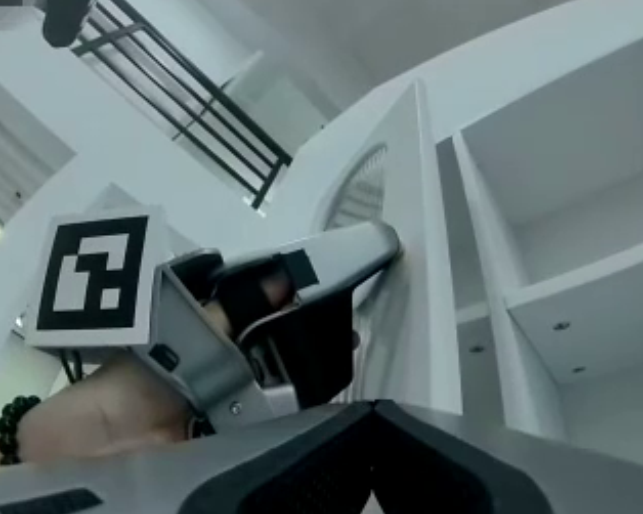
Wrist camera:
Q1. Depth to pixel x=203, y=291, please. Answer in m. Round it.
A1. about 0.14 m

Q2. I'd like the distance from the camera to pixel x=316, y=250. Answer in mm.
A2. about 154 mm

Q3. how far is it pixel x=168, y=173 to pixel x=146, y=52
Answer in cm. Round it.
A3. about 114 cm

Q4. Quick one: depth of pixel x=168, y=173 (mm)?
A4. about 1554 mm

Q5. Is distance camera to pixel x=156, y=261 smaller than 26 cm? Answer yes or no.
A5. yes

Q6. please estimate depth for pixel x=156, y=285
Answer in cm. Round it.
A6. about 12 cm

